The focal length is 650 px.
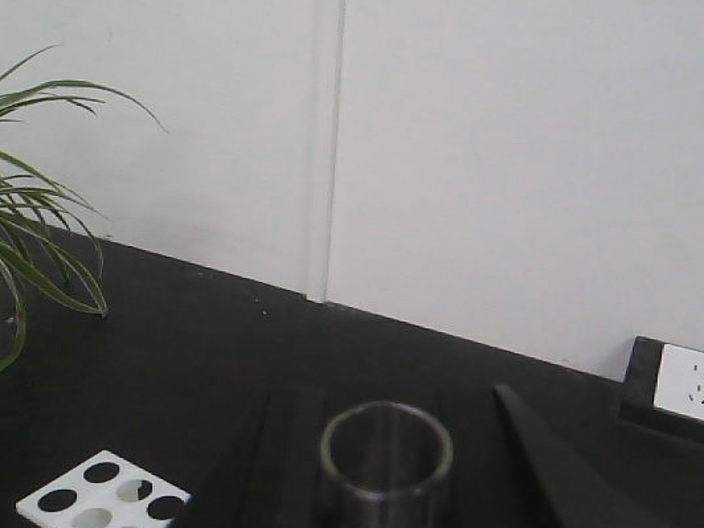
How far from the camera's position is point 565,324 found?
82.6 centimetres

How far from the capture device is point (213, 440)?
65.5cm

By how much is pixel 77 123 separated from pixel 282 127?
379 millimetres

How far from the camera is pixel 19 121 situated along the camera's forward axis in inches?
44.18

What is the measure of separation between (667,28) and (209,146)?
2.040ft

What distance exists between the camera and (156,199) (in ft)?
3.45

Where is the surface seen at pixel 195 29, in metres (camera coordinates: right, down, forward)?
(-0.218, -0.327, 0.926)

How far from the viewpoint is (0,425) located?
2.144ft

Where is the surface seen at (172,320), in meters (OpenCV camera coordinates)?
(-0.236, 0.075, 0.877)

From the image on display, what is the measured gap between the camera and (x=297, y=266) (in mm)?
977

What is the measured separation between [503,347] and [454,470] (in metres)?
0.81

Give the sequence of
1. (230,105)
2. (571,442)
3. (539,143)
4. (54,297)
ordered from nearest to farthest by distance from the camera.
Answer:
(571,442)
(539,143)
(54,297)
(230,105)

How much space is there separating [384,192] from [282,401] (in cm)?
78.2

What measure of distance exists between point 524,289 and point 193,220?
52.0 cm

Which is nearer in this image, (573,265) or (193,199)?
(573,265)

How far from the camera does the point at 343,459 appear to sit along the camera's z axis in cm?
9.4

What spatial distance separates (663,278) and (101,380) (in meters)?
0.65

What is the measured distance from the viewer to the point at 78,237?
3.683 ft

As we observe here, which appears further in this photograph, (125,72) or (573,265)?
(125,72)

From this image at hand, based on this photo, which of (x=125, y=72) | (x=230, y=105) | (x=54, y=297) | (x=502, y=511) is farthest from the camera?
(x=125, y=72)

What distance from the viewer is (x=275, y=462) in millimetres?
93

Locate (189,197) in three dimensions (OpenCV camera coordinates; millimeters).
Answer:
(-250, -102, 1023)

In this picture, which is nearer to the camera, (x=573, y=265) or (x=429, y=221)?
(x=573, y=265)
